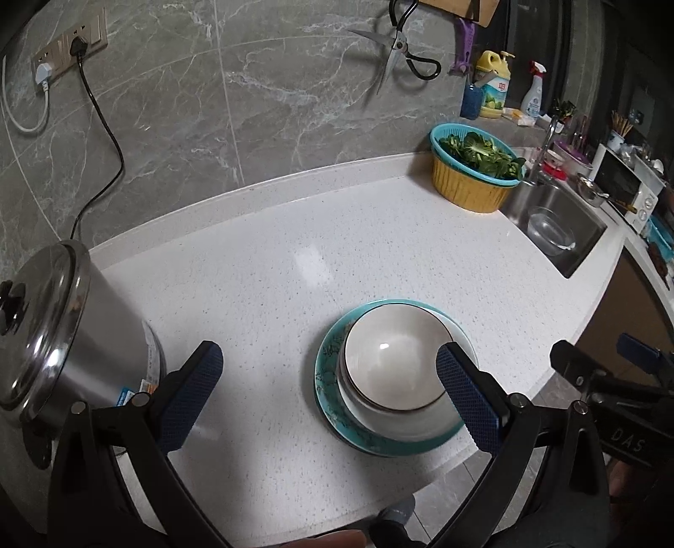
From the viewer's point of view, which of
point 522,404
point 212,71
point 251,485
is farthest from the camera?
point 212,71

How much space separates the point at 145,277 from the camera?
1.430 ft

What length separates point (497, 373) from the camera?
317 millimetres

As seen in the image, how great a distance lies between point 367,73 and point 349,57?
54 mm

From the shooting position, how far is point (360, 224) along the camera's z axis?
52.2 cm

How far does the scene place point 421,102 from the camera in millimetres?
512

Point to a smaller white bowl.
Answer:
(391,359)

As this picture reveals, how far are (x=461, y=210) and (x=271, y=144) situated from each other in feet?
1.524

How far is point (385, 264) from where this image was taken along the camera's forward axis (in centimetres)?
45.5

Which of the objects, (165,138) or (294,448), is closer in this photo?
(294,448)

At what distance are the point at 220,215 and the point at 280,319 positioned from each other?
286 millimetres

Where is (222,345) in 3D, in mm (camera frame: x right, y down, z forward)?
(-161, 107, 355)

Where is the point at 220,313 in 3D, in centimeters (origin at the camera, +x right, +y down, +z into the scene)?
(-17.8, 6.4, 39.0)

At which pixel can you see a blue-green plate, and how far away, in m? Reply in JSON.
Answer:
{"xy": [326, 381], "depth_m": 0.279}

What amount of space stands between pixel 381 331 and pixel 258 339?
187mm

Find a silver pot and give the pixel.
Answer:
(54, 337)

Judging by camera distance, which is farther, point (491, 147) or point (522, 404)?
point (491, 147)

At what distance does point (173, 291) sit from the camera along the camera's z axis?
1.368 feet

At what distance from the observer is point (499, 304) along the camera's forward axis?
0.398 meters

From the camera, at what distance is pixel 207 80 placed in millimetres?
316
